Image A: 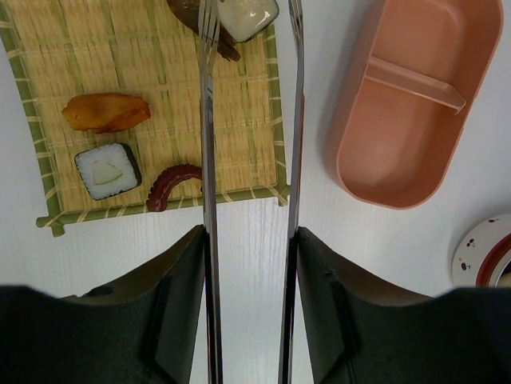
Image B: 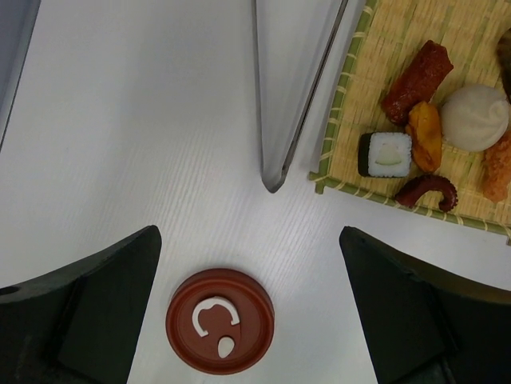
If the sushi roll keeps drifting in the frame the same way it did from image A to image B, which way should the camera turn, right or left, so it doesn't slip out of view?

Right

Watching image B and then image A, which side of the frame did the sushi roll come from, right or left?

Right

